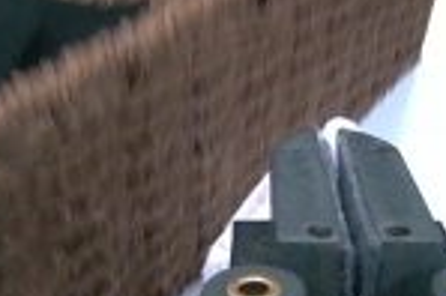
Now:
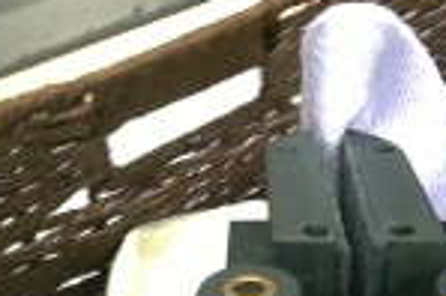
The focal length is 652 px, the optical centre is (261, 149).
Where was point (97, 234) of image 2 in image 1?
out of view
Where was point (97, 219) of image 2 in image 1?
out of view
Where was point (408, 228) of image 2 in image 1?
on the gripper
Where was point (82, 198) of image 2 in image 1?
out of view
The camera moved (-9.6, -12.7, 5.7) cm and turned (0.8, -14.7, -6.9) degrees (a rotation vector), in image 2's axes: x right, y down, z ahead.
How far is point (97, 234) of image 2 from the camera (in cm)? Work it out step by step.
Match in image 1: out of view, so can't triangulate
Depth by eye ≈ 27.3 cm
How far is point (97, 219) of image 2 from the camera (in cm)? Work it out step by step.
Match in image 1: out of view, so can't triangulate
Depth by eye ≈ 27.0 cm
